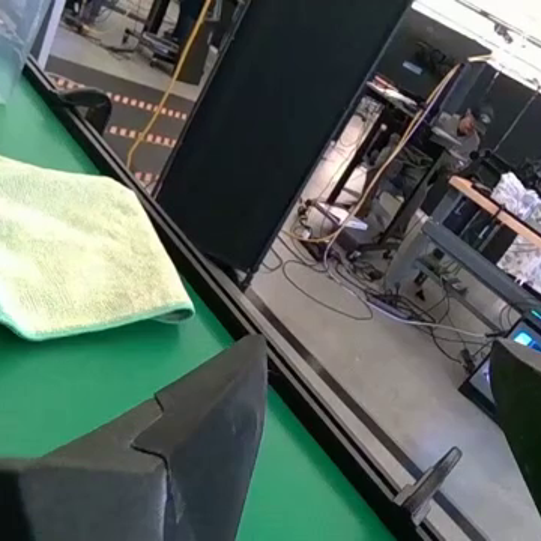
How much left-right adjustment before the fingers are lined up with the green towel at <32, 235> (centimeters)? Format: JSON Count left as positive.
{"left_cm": 23.6}
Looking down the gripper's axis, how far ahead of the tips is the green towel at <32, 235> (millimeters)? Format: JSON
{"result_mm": 243}
